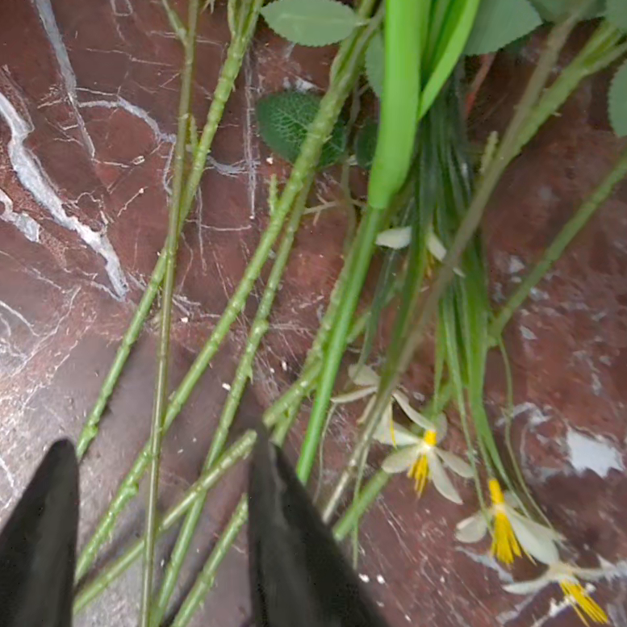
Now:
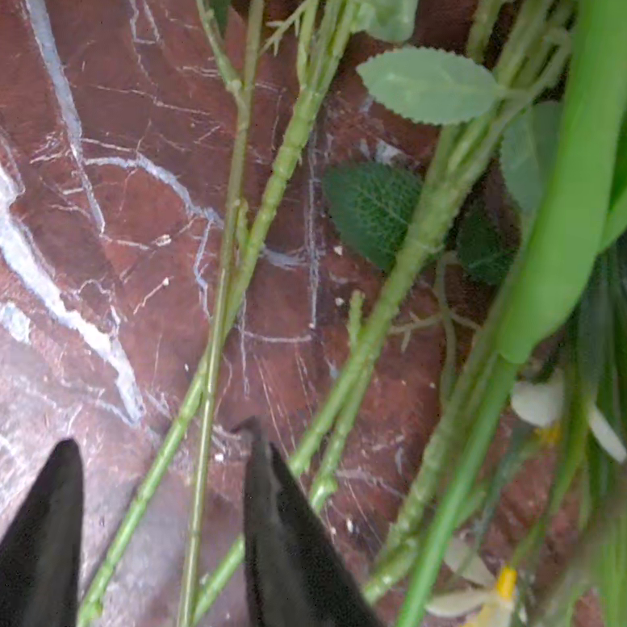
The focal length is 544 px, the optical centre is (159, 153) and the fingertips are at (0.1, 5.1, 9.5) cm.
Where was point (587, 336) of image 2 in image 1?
[426, 187]
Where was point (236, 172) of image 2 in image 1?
[184, 96]
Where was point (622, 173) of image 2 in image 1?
[428, 63]
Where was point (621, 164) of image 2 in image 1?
[426, 56]
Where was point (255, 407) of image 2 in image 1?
[211, 280]
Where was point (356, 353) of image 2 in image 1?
[274, 220]
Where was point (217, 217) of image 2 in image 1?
[178, 140]
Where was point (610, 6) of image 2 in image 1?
out of view
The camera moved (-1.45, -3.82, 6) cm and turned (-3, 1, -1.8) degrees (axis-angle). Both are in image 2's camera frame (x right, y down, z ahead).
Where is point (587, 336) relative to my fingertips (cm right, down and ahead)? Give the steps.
Match in image 1: (426, 187)
Lens distortion: small
Without the rotation = (426, 187) rotated by (3, -1, 1.8) degrees = (413, 166)
Shift in x = 413 - 587 = -174 px
Pixels from centre = 413 - 159 = 254 px
Depth = (focal length × move right - pixels from centre × move ahead) / shift = (544 × (-1.45) - 254 × 6) / (-174) = (-788.8 - 1524) / (-174) = -2312.8 / (-174) = 13.3 cm
Right of the camera ≈ 10.5 cm
Down from the camera ≈ 4.2 cm
From the fingertips = (right, down, depth) - fingertips = (10.5, 4.2, 13.3) - (0.1, 5.1, 9.5) = (10.4, -0.9, 3.8) cm
Is that point where the fingertips would close? no
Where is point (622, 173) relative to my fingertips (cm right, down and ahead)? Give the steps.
Match in image 1: (428, 63)
Lens distortion: small
Without the rotation = (428, 63) rotated by (3, -1, 1.8) degrees = (422, 43)
Shift in x = 422 - 622 = -200 px
Pixels from centre = 422 - 159 = 263 px
Depth = (focal length × move right - pixels from centre × move ahead) / shift = (544 × (-1.45) - 263 × 6) / (-200) = (-788.8 - 1578) / (-200) = -2366.8 / (-200) = 11.8 cm
Right of the camera = (x - centre x) × depth / focal length = (622 - 159) × 11.8 / 544 = 10.0 cm
Down from the camera = (y - centre y) × depth / focal length = (173 - 153) × 11.8 / 544 = 0.4 cm
From the fingertips = (right, down, depth) - fingertips = (10.0, 0.4, 11.8) - (0.1, 5.1, 9.5) = (9.9, -4.7, 2.3) cm
Is that point where the fingertips would close? no
